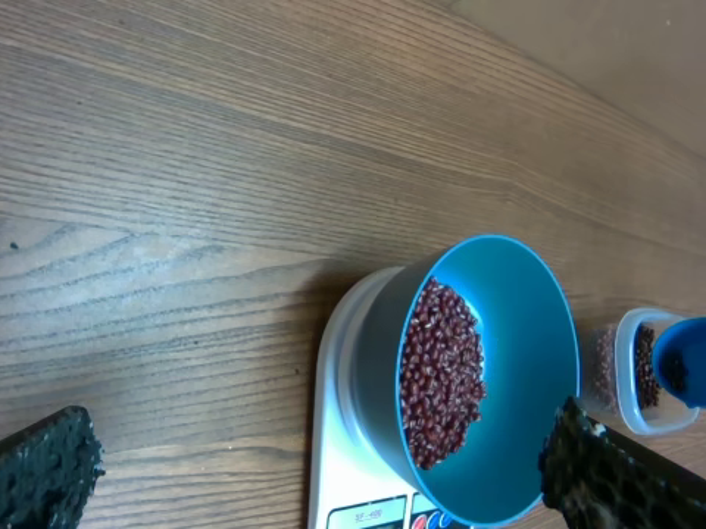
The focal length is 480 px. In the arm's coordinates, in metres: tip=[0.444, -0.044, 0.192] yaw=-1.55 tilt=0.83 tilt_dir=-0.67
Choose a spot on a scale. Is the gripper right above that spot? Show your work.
Scale: at (364, 498)
Spot straight below the gripper: (119, 370)
Error right in the image ≈ 0.153 m
Error up in the image ≈ -0.086 m
Image right, in the arm's axes = (cos(yaw), sin(yaw)) = (cos(-1.55), sin(-1.55)) = (0.021, -1.000)
Image up, in the arm's axes = (-sin(yaw), cos(yaw)) = (1.000, 0.021)
Move = error right * image right + error up * image up = 0.153 * (0.021, -1.000) + (-0.086) * (1.000, 0.021) = (-0.083, -0.155) m
New position = tip + move = (0.444, -0.044) + (-0.083, -0.155) = (0.361, -0.199) m
Length of the move = sqrt((-0.083)^2 + (-0.155)^2) = 0.176 m
Lined up (within 0.02 m)? 0.176 >= 0.02, so no
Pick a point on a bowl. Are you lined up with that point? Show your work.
Bowl: at (481, 485)
Spot straight below the gripper: (119, 370)
Error right in the image ≈ 0.208 m
Error up in the image ≈ -0.074 m
Image right, in the arm's axes = (cos(yaw), sin(yaw)) = (cos(-1.55), sin(-1.55)) = (0.021, -1.000)
Image up, in the arm's axes = (-sin(yaw), cos(yaw)) = (1.000, 0.021)
Move = error right * image right + error up * image up = 0.208 * (0.021, -1.000) + (-0.074) * (1.000, 0.021) = (-0.070, -0.210) m
New position = tip + move = (0.444, -0.044) + (-0.070, -0.210) = (0.374, -0.254) m
Length of the move = sqrt((-0.070)^2 + (-0.210)^2) = 0.221 m
Lined up (within 0.02 m)? 0.221 >= 0.02, so no
